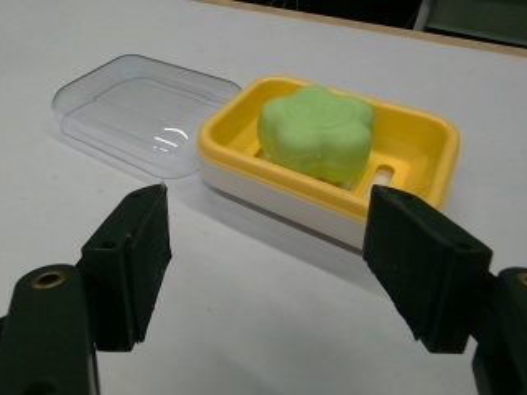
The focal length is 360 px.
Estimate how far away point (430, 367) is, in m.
0.143
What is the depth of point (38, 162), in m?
0.244
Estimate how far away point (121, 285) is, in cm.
6.9
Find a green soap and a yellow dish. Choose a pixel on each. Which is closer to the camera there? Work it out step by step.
Green soap: pixel (315, 134), depth ≈ 18.0 cm
Yellow dish: pixel (417, 139), depth ≈ 21.0 cm
Compare the depths: 18.0 < 21.0
Closer: green soap
